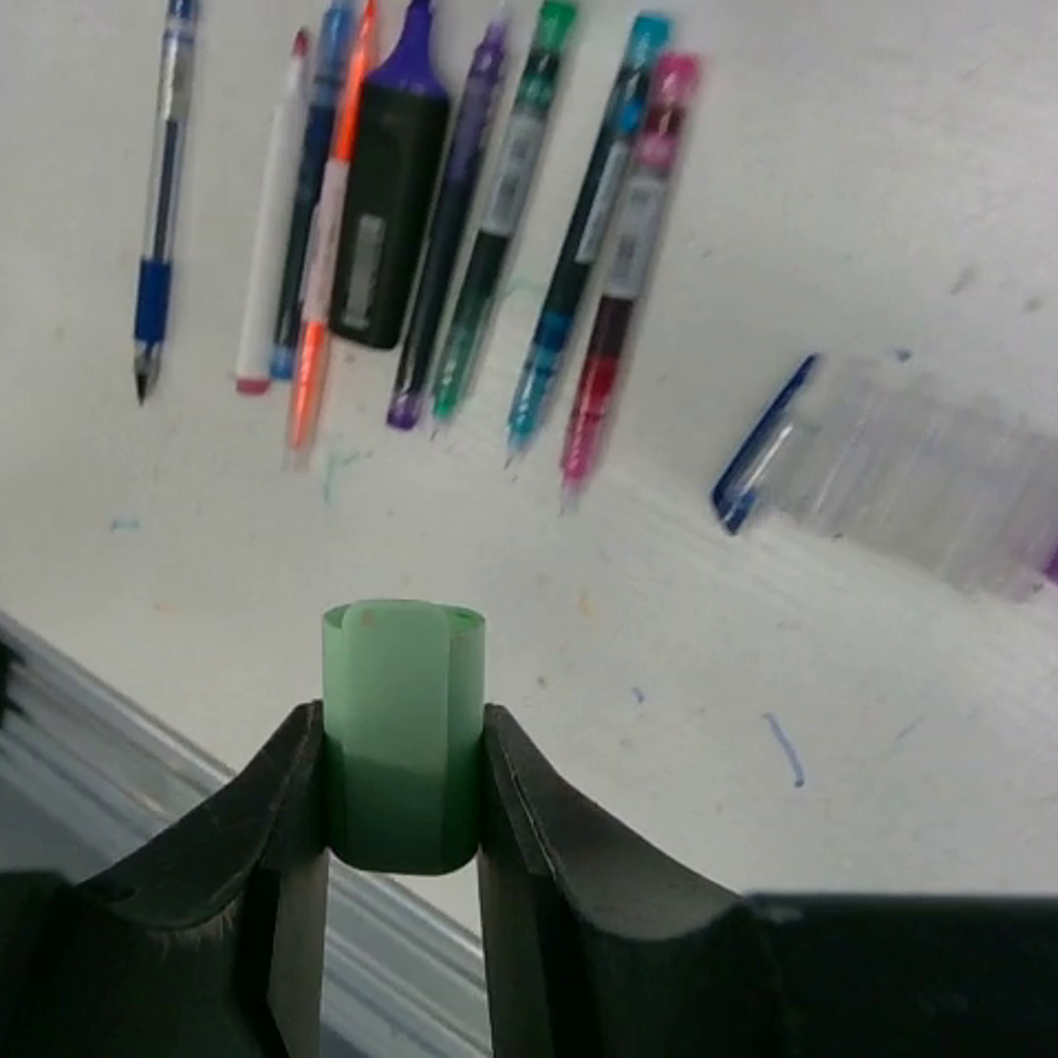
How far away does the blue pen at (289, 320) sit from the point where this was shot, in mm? I'd estimate 288 millimetres.
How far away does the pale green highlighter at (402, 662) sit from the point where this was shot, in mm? I'd estimate 125 millimetres.
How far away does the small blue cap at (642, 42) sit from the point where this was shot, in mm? I'd estimate 216 millimetres.
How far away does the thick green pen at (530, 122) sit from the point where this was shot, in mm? I'd estimate 232 millimetres.
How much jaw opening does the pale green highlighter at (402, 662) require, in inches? I'd estimate 1 inch.
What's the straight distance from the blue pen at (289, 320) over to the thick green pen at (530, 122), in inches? I'd say 4 inches.
